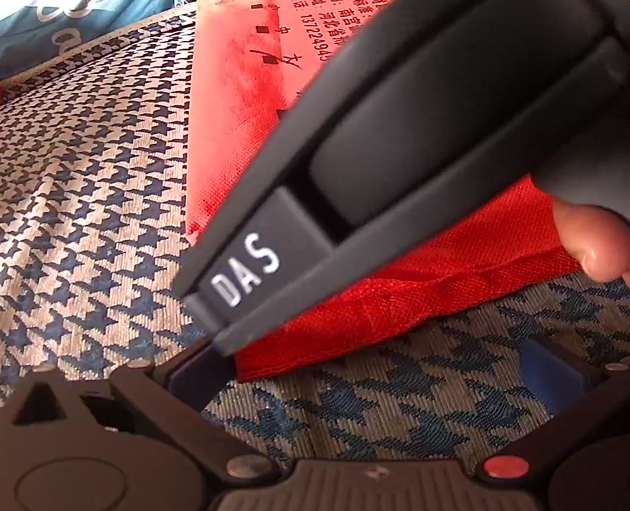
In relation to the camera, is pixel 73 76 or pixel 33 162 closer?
pixel 33 162

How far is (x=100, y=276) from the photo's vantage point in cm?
20.0

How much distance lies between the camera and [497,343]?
5.78 inches

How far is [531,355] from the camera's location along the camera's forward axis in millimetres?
117

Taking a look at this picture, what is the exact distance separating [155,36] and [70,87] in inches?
4.62

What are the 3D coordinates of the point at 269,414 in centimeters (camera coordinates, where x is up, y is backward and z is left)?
(-5.4, -14.3, 1.6)

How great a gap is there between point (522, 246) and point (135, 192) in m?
0.21

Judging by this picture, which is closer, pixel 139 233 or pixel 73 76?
pixel 139 233

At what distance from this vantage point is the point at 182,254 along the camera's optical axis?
201 mm

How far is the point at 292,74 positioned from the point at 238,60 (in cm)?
3.9

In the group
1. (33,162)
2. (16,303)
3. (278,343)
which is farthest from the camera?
(33,162)

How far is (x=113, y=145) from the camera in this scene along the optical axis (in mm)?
284

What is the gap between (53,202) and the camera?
24.7 centimetres

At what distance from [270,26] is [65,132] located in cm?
18.8

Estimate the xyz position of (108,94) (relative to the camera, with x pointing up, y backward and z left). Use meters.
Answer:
(0.139, -0.341, 0.188)

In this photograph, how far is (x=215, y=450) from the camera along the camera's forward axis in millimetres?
68

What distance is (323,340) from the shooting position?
14.6cm

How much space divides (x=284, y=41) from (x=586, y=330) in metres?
0.28

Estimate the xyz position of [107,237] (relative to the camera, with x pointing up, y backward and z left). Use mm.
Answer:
(8, -219, 113)

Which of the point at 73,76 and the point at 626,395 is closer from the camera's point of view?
the point at 626,395

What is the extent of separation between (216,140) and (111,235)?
7.8cm

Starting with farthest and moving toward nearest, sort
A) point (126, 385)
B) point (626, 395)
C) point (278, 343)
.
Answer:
1. point (278, 343)
2. point (126, 385)
3. point (626, 395)

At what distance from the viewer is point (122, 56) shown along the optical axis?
39.7 cm
